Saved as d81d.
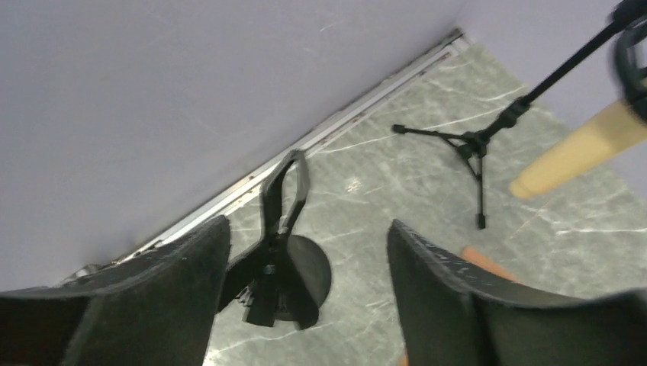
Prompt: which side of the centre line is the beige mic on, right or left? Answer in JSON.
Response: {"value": "right"}

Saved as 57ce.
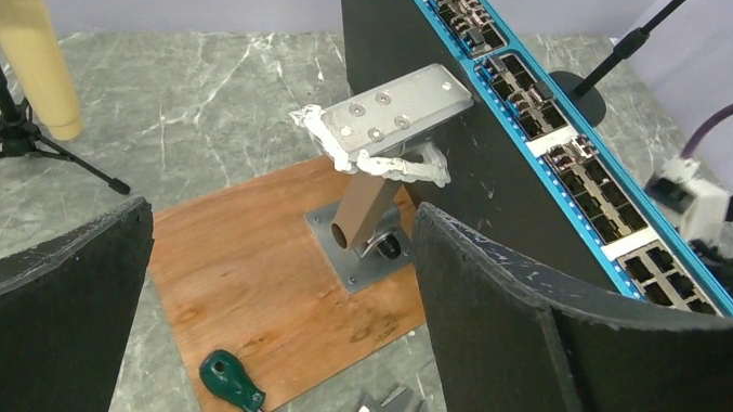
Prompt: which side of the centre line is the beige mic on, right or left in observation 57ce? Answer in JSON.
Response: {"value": "left"}

